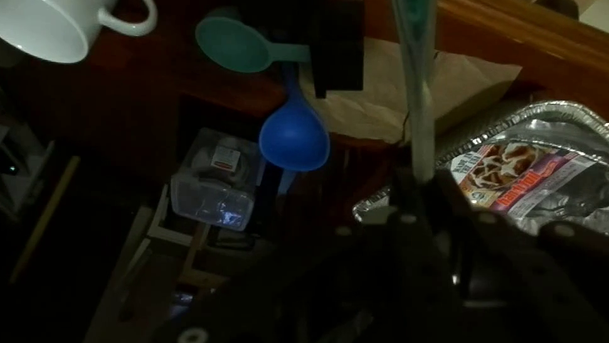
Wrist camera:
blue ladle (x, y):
column 294, row 134
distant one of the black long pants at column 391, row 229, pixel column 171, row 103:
Not in this picture
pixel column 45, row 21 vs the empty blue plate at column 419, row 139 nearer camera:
No empty blue plate in view
